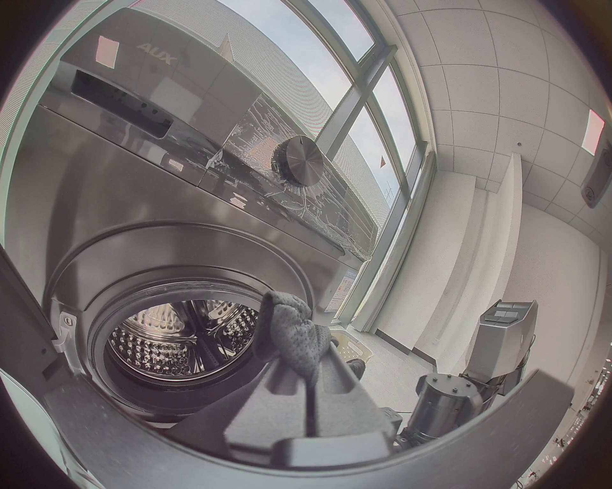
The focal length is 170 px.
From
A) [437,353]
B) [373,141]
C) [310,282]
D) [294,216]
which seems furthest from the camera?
[437,353]

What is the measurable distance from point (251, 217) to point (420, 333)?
8.148 ft

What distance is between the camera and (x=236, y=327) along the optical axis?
1.714 feet

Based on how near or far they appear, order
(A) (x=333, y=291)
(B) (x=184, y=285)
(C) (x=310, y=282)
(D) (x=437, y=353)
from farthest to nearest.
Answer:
1. (D) (x=437, y=353)
2. (A) (x=333, y=291)
3. (C) (x=310, y=282)
4. (B) (x=184, y=285)

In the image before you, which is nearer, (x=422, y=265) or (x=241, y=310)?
(x=241, y=310)

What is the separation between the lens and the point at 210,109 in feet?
0.335

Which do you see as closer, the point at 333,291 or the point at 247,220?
the point at 247,220

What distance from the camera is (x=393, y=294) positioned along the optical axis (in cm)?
202.0

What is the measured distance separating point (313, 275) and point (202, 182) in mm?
209

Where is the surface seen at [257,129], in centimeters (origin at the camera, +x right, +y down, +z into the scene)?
(-4.6, -11.2, 13.8)

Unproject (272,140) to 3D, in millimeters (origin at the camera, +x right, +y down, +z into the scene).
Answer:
(-34, -107, 152)

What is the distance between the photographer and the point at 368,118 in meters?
1.124

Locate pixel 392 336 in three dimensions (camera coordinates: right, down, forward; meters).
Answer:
(1.179, 1.238, 1.898)

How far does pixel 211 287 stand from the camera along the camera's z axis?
17.1 cm

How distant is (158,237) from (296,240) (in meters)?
0.159

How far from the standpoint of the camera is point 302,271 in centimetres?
25.3

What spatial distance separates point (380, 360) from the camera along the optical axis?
4.589 ft

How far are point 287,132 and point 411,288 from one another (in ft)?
7.748

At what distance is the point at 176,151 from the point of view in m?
0.102

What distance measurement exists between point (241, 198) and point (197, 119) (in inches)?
3.20

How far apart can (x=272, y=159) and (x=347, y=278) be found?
0.297 m

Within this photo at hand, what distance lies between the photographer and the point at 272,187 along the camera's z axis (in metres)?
0.167

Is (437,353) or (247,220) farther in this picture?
(437,353)
